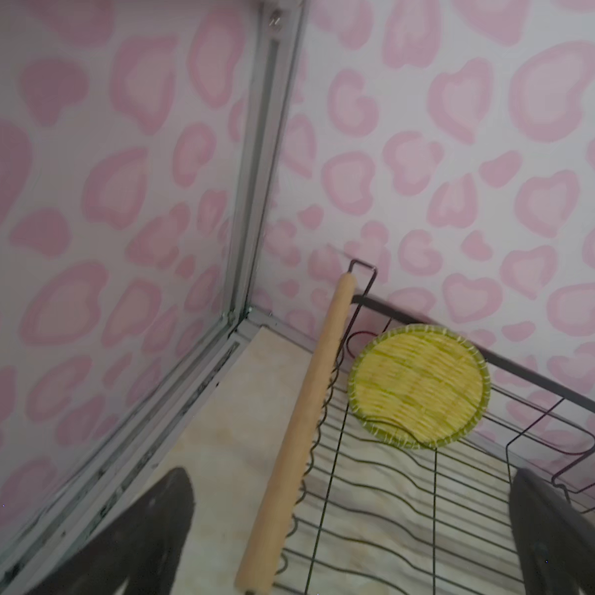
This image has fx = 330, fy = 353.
Operator: Hit the yellow-green weave plate at column 420, row 383 from its right side, as seen in the image: would it move toward the picture's middle?
Robot: yes
Operator: Which vertical edge of the frame is not the closest one to the dish rack at column 390, row 519, left or right?
Robot: left
Operator: Does dragging the yellow-green weave plate at column 420, row 383 rightward take it away from the middle of the image?
Robot: yes
